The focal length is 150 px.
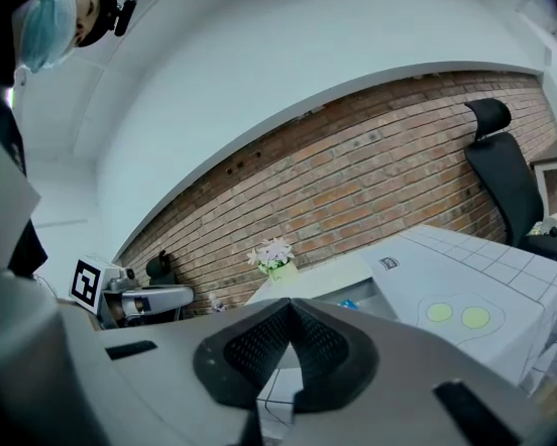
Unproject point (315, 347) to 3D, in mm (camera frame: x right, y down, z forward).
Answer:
(19, 67, 67)

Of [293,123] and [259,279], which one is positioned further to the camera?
[259,279]

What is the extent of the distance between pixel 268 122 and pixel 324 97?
27.1cm

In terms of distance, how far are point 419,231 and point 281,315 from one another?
0.688m

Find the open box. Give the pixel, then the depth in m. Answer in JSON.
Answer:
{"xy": [357, 297], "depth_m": 0.295}

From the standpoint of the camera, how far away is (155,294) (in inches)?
6.50

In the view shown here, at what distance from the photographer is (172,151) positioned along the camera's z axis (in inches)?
32.19

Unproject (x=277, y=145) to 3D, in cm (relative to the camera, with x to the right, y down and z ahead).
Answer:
(-0.5, -39.2, 72.9)

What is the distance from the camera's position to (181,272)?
1.087 meters

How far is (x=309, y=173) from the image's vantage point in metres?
0.691

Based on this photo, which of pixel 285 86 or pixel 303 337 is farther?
pixel 285 86

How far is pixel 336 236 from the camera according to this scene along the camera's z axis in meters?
0.674

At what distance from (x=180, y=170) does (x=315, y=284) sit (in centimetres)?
92.6

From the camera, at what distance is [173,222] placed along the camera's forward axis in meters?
1.059

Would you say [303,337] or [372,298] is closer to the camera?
[303,337]

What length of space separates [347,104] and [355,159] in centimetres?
29.3

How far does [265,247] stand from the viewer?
2.023ft

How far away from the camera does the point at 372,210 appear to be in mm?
608
